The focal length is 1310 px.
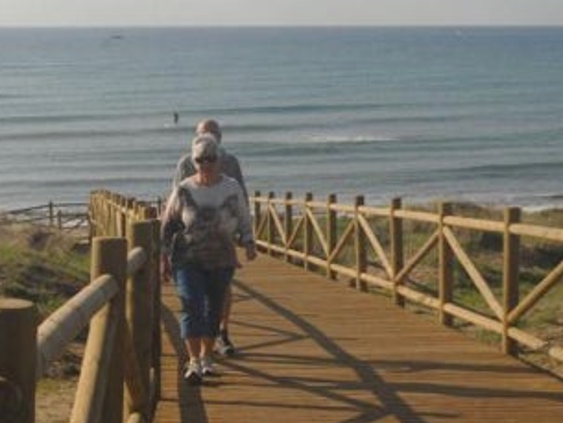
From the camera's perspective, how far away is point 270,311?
12780 mm

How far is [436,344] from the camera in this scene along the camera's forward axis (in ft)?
34.3

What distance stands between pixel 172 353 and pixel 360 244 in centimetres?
620

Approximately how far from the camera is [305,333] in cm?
1110

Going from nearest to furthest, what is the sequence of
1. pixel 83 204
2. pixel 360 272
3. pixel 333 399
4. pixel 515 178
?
pixel 333 399 < pixel 360 272 < pixel 83 204 < pixel 515 178

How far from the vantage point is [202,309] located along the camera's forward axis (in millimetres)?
8372

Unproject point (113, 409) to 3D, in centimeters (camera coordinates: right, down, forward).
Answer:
(-65, 76, 502)

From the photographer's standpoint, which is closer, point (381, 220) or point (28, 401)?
point (28, 401)

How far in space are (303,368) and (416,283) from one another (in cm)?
966

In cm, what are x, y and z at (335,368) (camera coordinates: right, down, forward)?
(38, 111, 932)

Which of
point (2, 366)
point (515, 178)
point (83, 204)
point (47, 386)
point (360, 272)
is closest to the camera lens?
point (2, 366)

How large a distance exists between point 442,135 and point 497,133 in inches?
123

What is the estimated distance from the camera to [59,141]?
68740 mm

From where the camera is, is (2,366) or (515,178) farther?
(515,178)

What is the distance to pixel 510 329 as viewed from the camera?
991 cm

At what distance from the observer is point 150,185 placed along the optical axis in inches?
2049

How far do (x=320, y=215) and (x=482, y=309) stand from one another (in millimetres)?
17693

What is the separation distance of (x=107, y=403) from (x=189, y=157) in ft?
16.8

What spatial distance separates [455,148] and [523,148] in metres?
3.29

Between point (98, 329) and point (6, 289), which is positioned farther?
point (6, 289)

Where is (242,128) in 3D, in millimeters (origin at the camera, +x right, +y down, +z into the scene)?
(-2280, -4865, 76984)

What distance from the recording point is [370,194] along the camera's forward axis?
4978cm

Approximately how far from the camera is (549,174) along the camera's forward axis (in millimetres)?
55216
